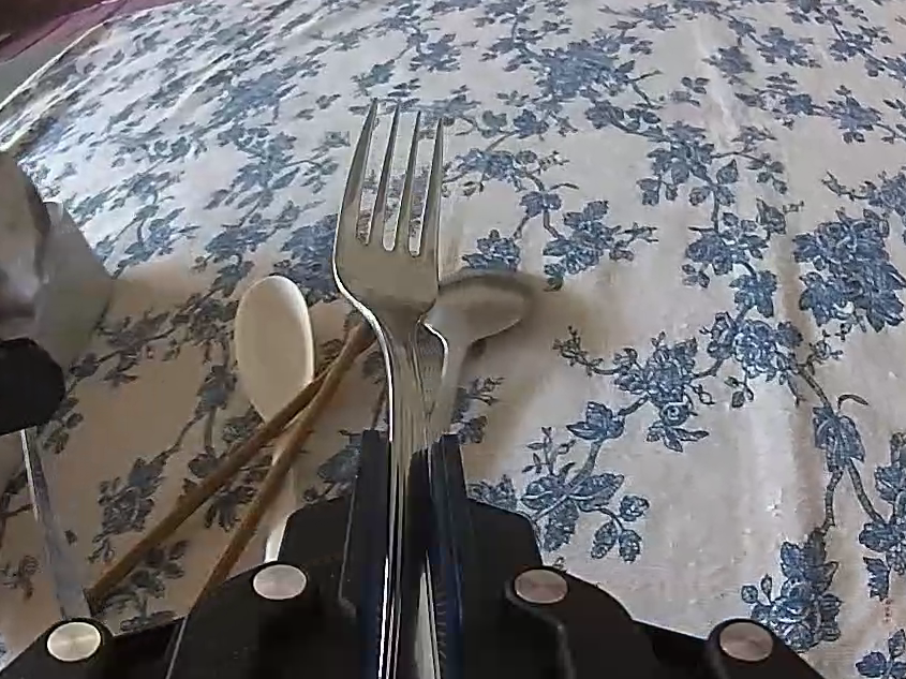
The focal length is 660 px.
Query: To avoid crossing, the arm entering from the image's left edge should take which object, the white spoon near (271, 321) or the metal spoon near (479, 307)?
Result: the white spoon
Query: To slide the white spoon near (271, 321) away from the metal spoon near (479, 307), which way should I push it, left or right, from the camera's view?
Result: left
